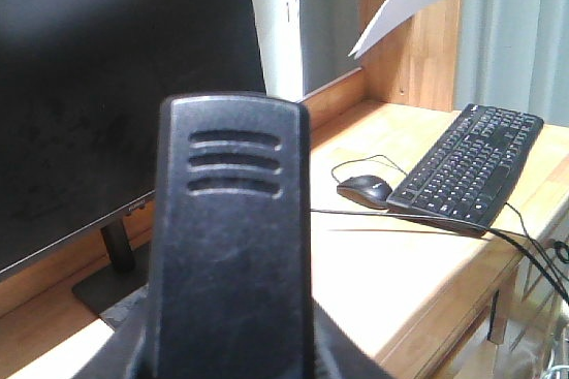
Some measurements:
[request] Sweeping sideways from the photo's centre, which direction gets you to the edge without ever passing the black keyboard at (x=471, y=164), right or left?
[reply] Left.
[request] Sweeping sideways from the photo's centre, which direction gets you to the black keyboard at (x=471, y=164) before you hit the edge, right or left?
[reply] Right.
